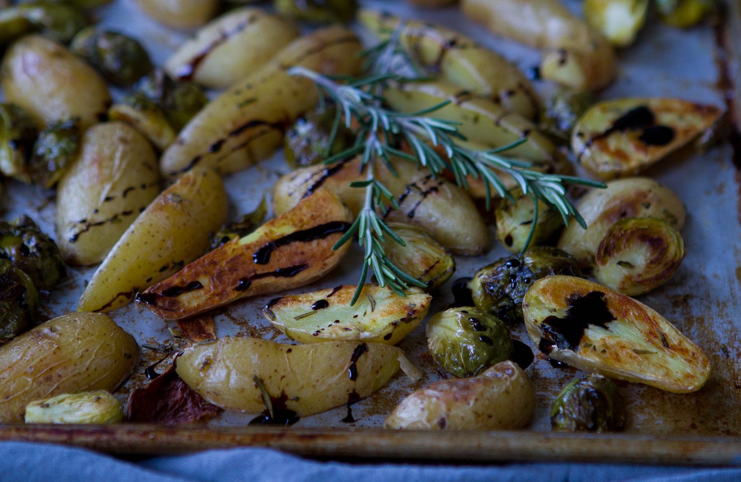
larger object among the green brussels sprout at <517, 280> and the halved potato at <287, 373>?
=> The halved potato
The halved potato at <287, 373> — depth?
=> 29.9 cm
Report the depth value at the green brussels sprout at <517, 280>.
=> 32.2 cm
